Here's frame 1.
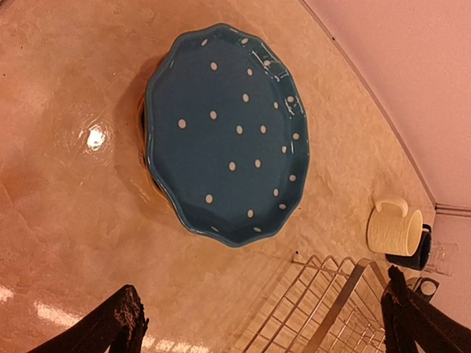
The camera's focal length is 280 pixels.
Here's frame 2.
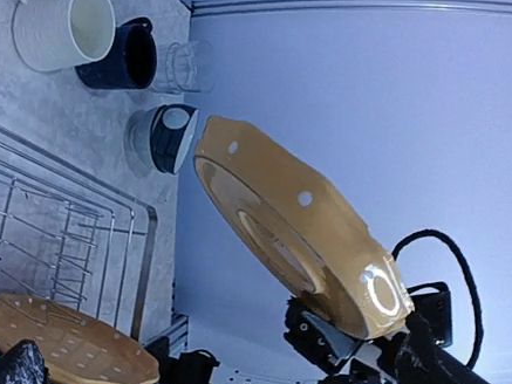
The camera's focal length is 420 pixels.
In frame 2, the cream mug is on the left.
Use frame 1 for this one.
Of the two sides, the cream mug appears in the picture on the right.
